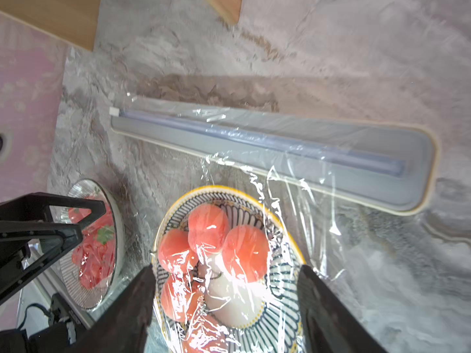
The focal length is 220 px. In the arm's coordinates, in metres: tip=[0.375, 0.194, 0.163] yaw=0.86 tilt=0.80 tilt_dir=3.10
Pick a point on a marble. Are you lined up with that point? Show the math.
Marble: at (406, 42)
Spot straight below the gripper: (305, 226)
Gap right in the picture ≈ 0.091 m
Gap up in the picture ≈ 0.152 m
Picture right, in the arm's axes = (cos(yaw), sin(yaw)) = (cos(0.86), sin(0.86)) = (0.652, 0.758)
Picture up, in the arm's axes = (-sin(yaw), cos(yaw)) = (-0.758, 0.652)
Move = gap right * picture right + gap up * picture up = 0.091 * (0.652, 0.758) + 0.152 * (-0.758, 0.652) = (-0.056, 0.168) m
Target = tip + move = (0.375, 0.194) + (-0.056, 0.168) = (0.319, 0.362) m
Distance to move = sqrt((-0.056)^2 + 0.168^2) = 0.177 m
Lined up (within 0.02 m)? 0.177 >= 0.02, so no
